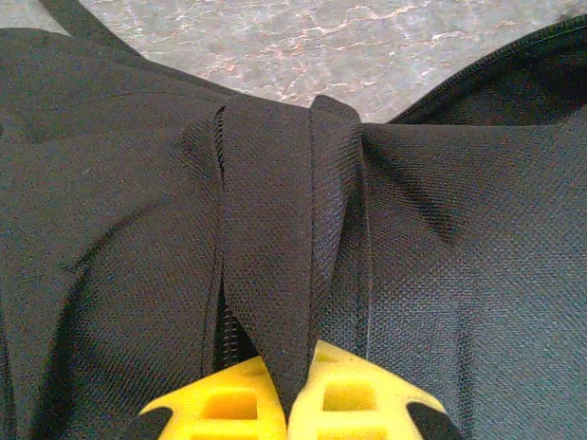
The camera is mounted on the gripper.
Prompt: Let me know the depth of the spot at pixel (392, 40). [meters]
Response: approximately 0.373 meters

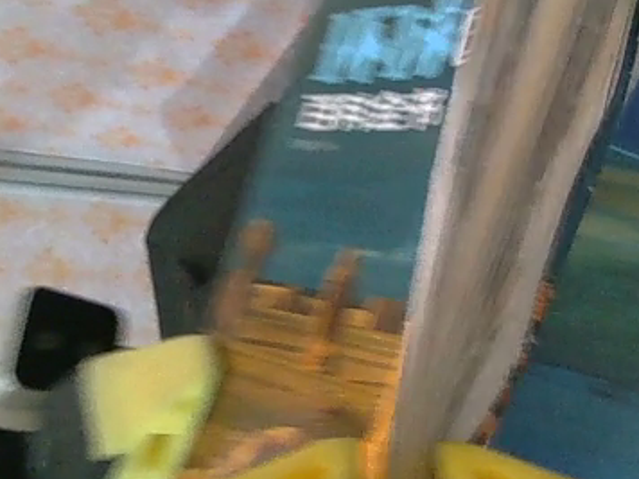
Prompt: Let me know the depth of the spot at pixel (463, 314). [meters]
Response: approximately 0.093 meters

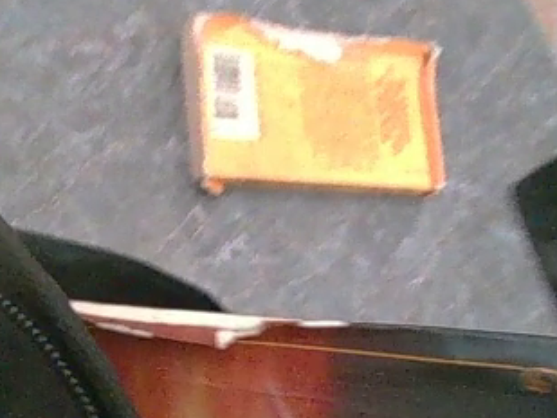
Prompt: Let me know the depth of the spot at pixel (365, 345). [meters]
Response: approximately 0.139 meters

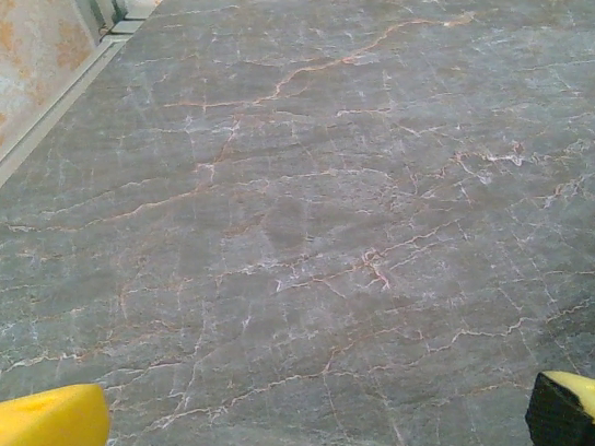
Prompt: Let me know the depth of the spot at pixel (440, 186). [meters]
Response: approximately 0.228 meters

